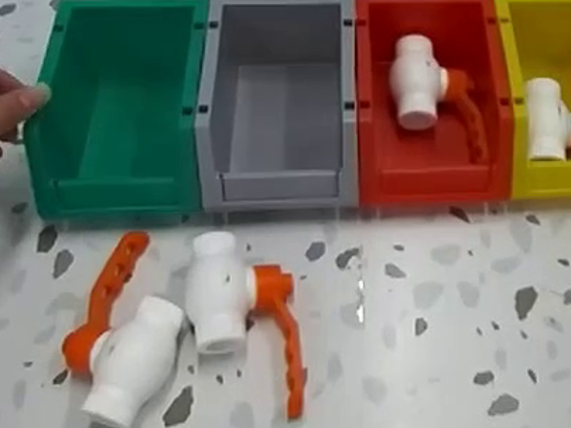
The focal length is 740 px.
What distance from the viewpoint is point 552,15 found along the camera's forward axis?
572 mm

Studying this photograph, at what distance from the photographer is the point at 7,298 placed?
0.547 metres

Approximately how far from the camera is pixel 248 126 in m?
0.586

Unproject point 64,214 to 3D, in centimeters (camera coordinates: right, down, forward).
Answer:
(-14.4, -0.3, 54.8)

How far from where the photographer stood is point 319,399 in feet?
1.603

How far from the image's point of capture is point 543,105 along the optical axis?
0.521 m

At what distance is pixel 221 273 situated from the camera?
49.1 cm

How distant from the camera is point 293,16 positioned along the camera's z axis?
0.598 m

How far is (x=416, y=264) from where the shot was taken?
52.0cm

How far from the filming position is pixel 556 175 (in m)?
0.503
